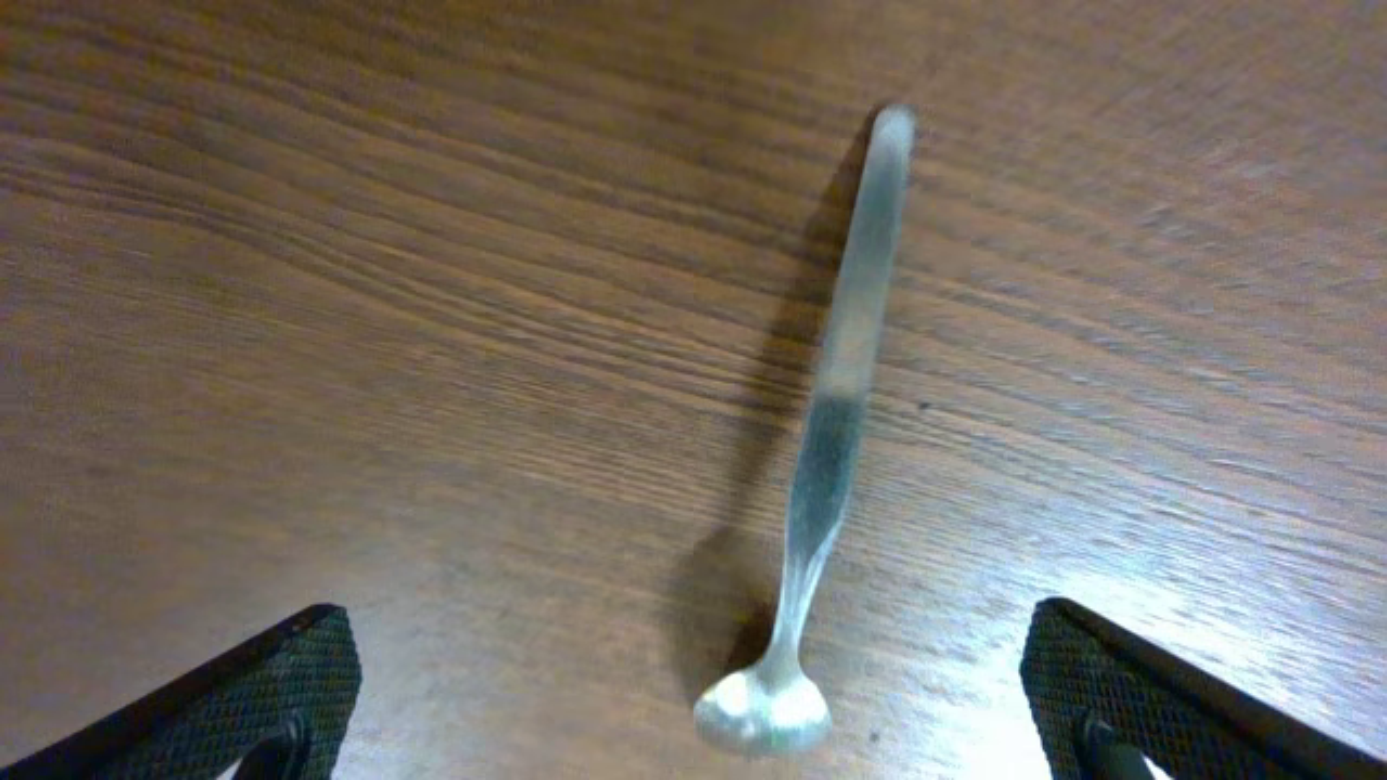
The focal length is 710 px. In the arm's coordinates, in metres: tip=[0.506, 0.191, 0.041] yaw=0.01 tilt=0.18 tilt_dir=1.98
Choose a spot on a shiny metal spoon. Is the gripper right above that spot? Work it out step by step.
Shiny metal spoon: at (763, 711)
Where the gripper would land: (708, 493)
Offset right in the picture ≈ 0.013 m
Offset up in the picture ≈ -0.047 m
Picture right, in the arm's axes = (cos(yaw), sin(yaw)) = (cos(0.01), sin(0.01)) = (1.000, 0.010)
Picture up, in the arm's axes = (-sin(yaw), cos(yaw)) = (-0.010, 1.000)
Move = offset right × picture right + offset up × picture up = 0.013 × (1.000, 0.010) + (-0.047) × (-0.010, 1.000) = (0.013, -0.047) m
Target = tip + move = (0.506, 0.191) + (0.013, -0.047) = (0.519, 0.144) m
Distance to move = √(0.013² + (-0.047)²) = 0.049 m
Lined up (within 0.02 m)? 0.049 ≥ 0.02, so no
